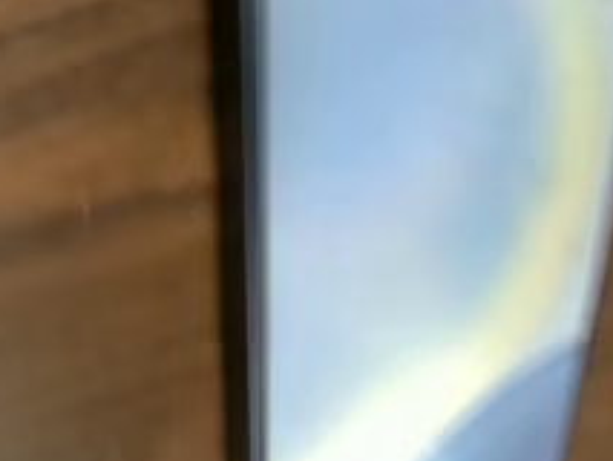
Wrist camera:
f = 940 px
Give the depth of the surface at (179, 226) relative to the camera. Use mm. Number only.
130
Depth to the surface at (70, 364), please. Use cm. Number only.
12.6
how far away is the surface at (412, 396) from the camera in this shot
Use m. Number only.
0.165
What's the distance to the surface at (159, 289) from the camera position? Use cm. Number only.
13.1
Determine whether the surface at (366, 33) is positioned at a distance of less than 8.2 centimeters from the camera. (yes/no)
no
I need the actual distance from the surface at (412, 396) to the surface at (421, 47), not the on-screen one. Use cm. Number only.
6.0
